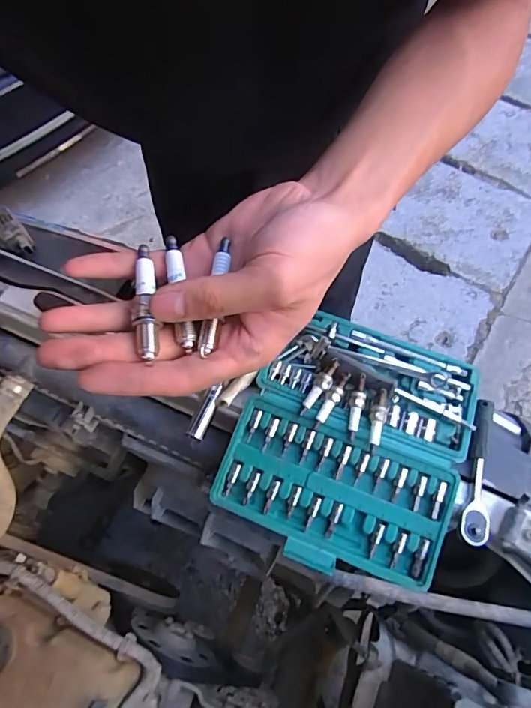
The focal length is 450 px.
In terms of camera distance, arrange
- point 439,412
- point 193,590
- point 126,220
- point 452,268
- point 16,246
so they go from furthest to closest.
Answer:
point 126,220
point 452,268
point 193,590
point 16,246
point 439,412

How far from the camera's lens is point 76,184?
2.19m

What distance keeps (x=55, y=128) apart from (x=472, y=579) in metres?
2.23

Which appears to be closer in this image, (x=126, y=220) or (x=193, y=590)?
(x=193, y=590)

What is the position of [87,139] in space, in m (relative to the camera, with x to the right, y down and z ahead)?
(-0.946, -1.141, 2.376)

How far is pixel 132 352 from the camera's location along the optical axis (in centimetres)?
23.1

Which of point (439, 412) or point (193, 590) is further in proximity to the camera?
point (193, 590)

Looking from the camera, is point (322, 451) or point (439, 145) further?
point (322, 451)

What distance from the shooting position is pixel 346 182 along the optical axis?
272 millimetres

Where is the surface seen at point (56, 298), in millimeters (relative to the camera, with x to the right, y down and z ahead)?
(-261, -70, 560)

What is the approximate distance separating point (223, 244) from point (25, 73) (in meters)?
0.17

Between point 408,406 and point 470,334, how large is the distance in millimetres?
1267

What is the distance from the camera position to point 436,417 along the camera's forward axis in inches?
19.08

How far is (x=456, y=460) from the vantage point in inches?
18.27

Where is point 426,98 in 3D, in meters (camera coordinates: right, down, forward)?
(0.109, -0.173, 0.304)

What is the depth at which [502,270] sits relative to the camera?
173.3cm

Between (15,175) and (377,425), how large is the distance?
2478 millimetres

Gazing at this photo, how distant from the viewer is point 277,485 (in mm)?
471

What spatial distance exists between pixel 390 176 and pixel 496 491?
14.37 inches

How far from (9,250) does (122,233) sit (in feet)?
4.90

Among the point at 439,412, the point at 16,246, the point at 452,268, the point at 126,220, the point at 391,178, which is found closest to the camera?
the point at 391,178

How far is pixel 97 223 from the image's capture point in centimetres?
205.0

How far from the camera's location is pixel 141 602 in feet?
2.52
